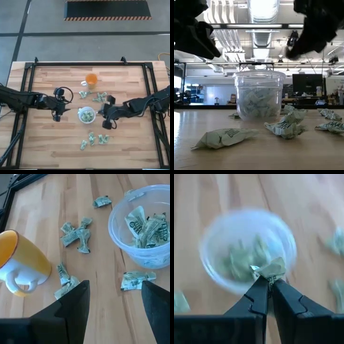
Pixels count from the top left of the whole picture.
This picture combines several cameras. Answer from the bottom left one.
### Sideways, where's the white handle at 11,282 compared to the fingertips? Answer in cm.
15.6 cm left to line up with the white handle at 11,282.

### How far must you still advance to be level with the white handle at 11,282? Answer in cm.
11.9 cm ahead.

